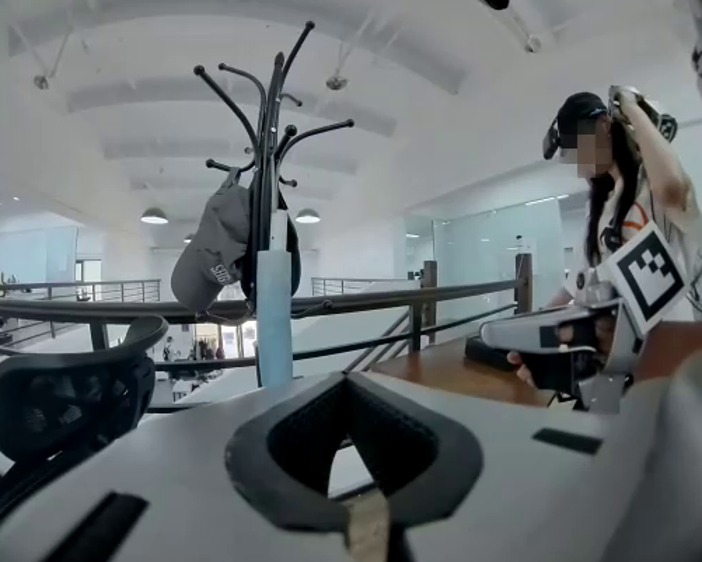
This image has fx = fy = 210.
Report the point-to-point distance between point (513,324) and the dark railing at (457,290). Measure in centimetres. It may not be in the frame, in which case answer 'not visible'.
119.4 cm
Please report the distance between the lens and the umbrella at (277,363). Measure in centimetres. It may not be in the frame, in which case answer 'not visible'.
not visible
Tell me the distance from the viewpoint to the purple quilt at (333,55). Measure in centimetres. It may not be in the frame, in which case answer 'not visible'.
not visible
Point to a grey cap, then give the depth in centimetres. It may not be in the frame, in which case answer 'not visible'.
(217,261), 33.8 cm
